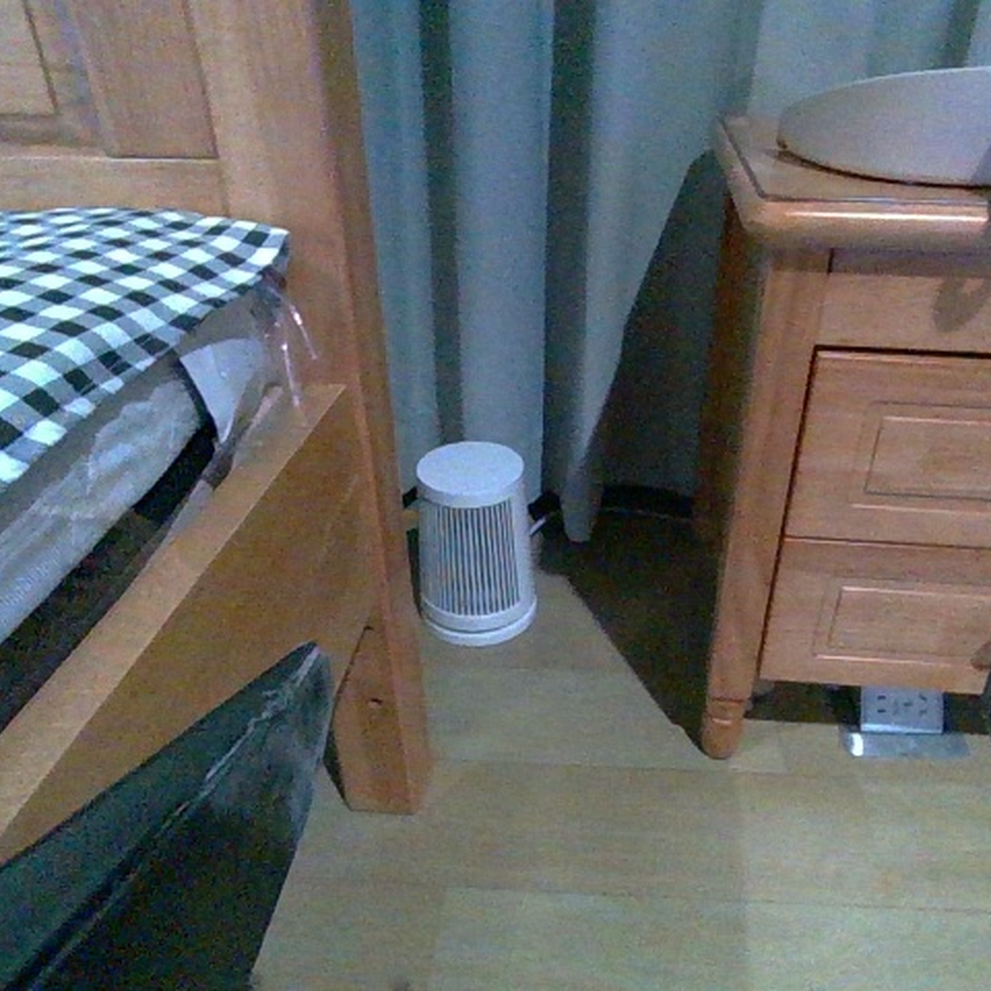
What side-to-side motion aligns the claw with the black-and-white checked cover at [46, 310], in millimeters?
208 millimeters left.
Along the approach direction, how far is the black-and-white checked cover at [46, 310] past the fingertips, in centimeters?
22.2 centimeters.
